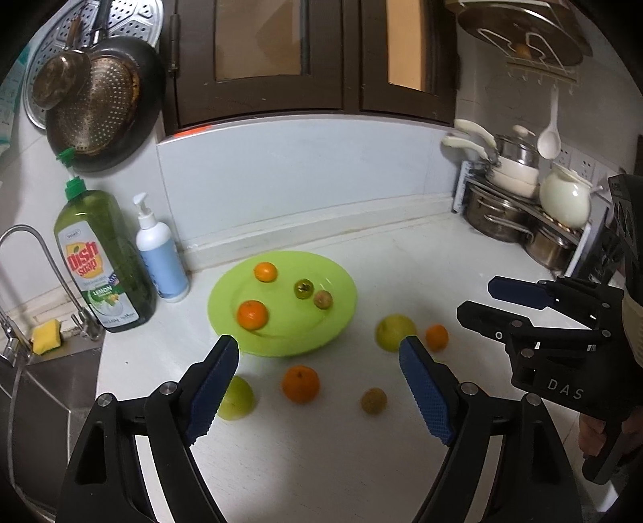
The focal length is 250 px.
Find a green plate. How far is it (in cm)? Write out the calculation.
Location: (338, 282)
Opposite edges: (206, 304), (357, 304)
Size in pixels = 357 - 206 = 151 px
True size ≈ 22.0 cm
Depth = focal length · true size / size in pixels = 250 · 22.0 / 151 = 36.4 cm
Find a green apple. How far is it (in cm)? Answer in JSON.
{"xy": [239, 398], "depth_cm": 21.0}
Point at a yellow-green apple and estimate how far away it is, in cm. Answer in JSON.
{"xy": [392, 331], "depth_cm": 27.4}
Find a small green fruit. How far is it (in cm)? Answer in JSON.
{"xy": [304, 289], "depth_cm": 35.5}
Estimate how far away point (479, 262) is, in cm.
45.4
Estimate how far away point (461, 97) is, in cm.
50.5
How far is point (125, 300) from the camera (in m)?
0.28
